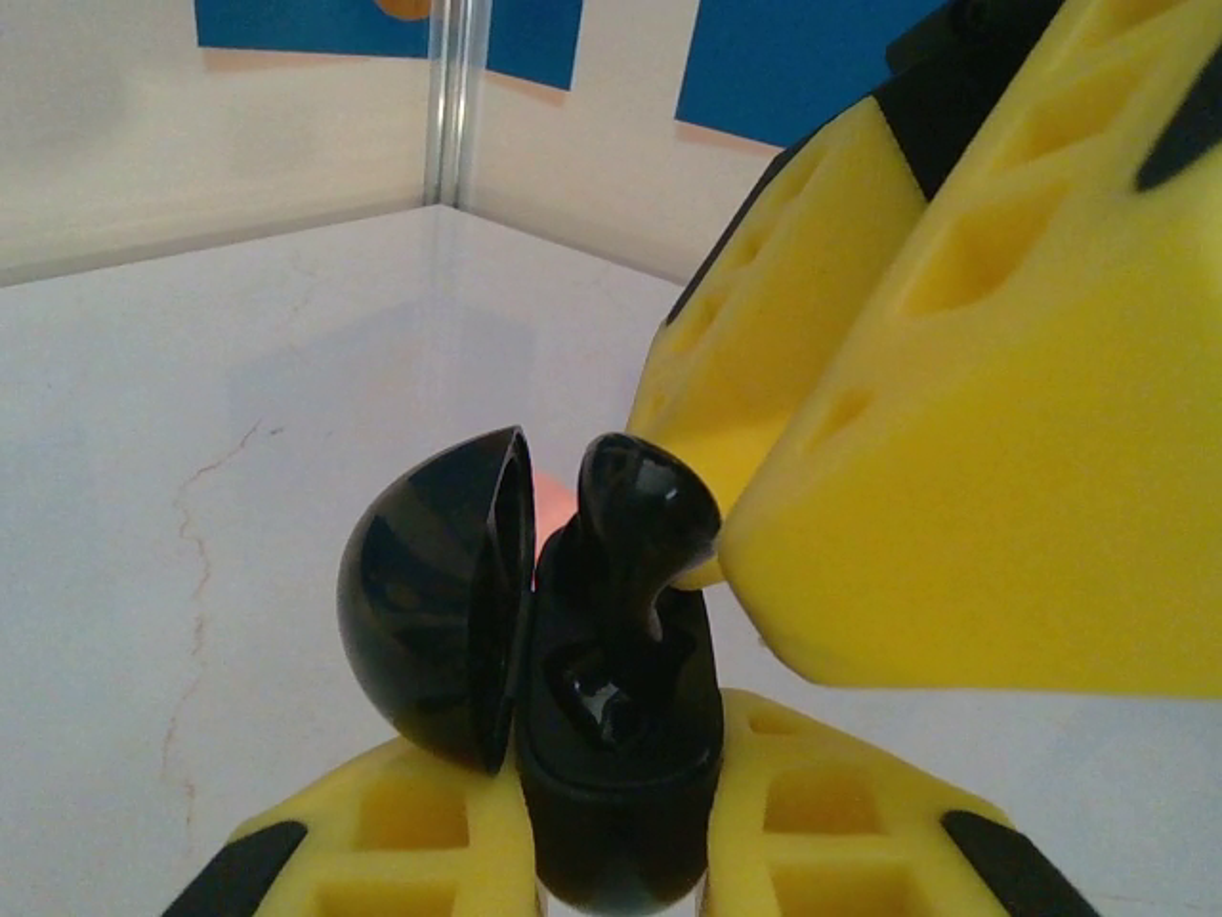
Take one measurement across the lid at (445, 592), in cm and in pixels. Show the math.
Physical size ≈ 2.0 cm
Opposite edges: (341, 580), (528, 602)
Size in the image = √((528 − 341)² + (602 − 580)²) = 188 px
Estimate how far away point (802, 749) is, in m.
0.073
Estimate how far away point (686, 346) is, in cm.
10.3
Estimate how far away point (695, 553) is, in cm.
7.5
